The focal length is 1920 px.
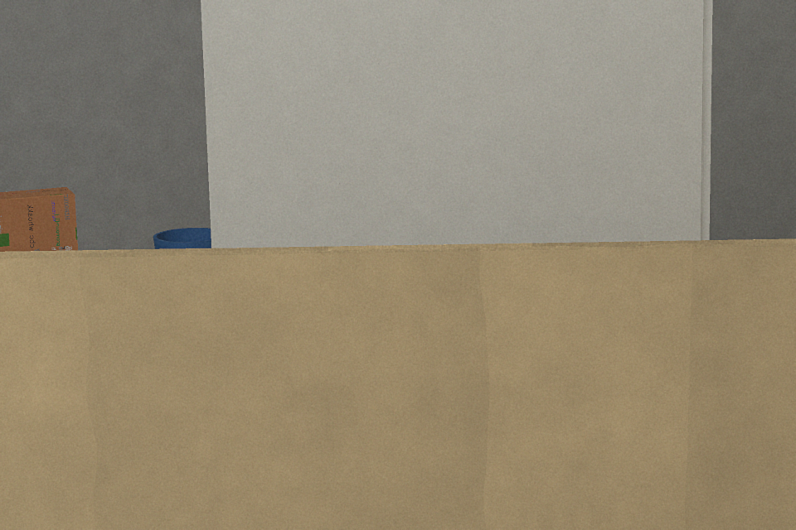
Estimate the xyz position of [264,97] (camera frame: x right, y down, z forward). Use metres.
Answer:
(-0.109, -0.137, 1.561)

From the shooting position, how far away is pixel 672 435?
1.142m

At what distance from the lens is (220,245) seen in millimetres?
1595

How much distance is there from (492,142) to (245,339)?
1.509 ft

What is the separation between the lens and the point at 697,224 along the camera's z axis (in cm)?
152.9

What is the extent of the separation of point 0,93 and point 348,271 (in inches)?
133.62

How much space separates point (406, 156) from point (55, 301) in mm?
482

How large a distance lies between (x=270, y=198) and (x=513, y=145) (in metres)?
0.206

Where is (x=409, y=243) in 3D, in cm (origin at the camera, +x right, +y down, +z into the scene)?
(0.9, -1.7, 157.0)

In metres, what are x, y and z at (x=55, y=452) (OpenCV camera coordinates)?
(-0.206, 0.113, 1.154)

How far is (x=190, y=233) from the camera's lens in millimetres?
1842

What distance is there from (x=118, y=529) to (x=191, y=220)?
3454mm

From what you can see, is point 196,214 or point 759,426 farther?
point 196,214

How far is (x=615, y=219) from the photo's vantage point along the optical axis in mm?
1539

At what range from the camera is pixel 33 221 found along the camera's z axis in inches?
67.65

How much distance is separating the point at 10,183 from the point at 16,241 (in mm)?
2772

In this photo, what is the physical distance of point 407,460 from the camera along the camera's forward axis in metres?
1.150

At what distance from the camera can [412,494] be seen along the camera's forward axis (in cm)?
115.4

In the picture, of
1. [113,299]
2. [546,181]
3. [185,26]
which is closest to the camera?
[113,299]

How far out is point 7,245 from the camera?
1.715 metres

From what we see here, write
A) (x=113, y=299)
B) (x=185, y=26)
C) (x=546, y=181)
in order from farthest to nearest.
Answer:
1. (x=185, y=26)
2. (x=546, y=181)
3. (x=113, y=299)

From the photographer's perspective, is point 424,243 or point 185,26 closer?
point 424,243

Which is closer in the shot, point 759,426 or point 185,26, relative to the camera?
point 759,426
